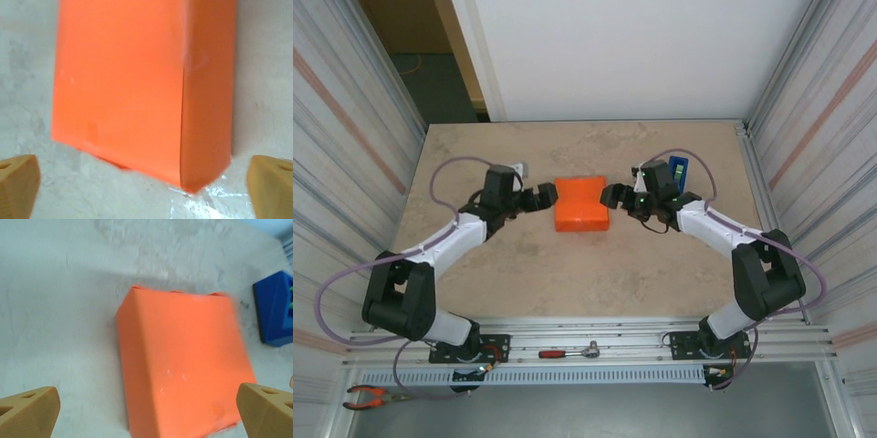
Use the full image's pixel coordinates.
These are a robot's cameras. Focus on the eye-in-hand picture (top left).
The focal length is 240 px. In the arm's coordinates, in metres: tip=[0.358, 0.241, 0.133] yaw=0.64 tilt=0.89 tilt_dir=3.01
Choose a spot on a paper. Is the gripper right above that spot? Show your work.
Paper: at (131, 74)
Where the gripper would land: (248, 137)
Gap right in the picture ≈ -0.047 m
Gap up in the picture ≈ 0.044 m
Picture right, in the arm's axes = (cos(yaw), sin(yaw)) = (cos(0.64), sin(0.64)) = (0.802, 0.597)
Picture up, in the arm's axes = (-sin(yaw), cos(yaw)) = (-0.597, 0.802)
Move = gap right × picture right + gap up × picture up = -0.047 × (0.802, 0.597) + 0.044 × (-0.597, 0.802) = (-0.064, 0.007) m
Target = tip + move = (0.358, 0.241) + (-0.064, 0.007) = (0.294, 0.248) m
Length of the move = √((-0.064)² + 0.007²) = 0.064 m
Lined up (within 0.02 m)? 0.064 ≥ 0.02, so no
